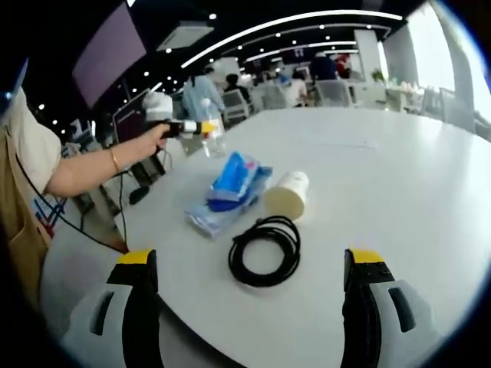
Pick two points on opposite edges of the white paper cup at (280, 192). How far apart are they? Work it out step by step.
Actual size ~ 6.3 cm
Edge pixels: (266, 190), (305, 197)
Apparent size = sqrt((305 - 266)**2 + (197 - 190)**2) = 40 px
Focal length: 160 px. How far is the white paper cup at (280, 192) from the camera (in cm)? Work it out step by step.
Distance = focal length * actual size / apparent size = 160 * 6.3 / 40 = 25.2 cm
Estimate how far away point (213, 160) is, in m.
0.593
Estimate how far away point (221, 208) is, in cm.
33.3
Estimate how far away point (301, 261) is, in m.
0.204
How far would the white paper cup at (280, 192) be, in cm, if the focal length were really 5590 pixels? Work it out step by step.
Distance = focal length * actual size / apparent size = 5590 * 6.3 / 40 = 880.4 cm
